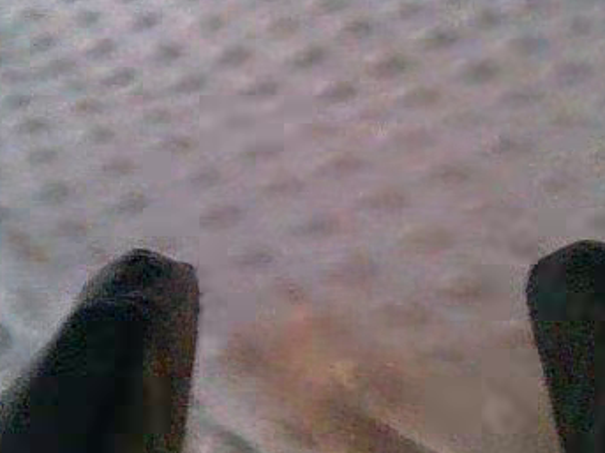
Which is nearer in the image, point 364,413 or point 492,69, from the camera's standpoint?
point 364,413

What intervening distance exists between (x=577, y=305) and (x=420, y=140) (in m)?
0.104

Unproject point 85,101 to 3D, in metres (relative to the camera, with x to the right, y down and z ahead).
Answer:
(-0.065, -0.037, 0.215)

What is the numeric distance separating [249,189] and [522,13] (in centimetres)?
10.8

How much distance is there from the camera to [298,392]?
0.416 feet

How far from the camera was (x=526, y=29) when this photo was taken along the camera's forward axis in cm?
21.6

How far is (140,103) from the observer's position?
21.3 cm

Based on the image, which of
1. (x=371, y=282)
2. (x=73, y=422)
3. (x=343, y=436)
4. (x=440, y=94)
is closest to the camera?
(x=73, y=422)

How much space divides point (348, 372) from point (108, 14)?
0.571 ft

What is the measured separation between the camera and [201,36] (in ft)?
0.765

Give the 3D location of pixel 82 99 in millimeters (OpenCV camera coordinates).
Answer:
(-66, -38, 216)

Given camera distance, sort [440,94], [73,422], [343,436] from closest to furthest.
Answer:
[73,422] < [343,436] < [440,94]

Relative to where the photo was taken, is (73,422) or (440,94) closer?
(73,422)

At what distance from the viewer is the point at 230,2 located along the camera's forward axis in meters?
0.243

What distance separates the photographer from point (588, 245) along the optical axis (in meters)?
0.097

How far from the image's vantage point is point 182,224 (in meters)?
0.172

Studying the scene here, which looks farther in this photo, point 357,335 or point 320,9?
point 320,9

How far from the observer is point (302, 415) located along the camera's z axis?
0.124 meters

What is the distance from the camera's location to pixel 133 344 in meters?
0.071

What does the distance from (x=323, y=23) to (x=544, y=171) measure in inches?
3.60

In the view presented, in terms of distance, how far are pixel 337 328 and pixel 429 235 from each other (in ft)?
0.115

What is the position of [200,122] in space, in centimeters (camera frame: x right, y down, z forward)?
(-2.9, -3.0, 20.4)

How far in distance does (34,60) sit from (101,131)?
2.04 inches
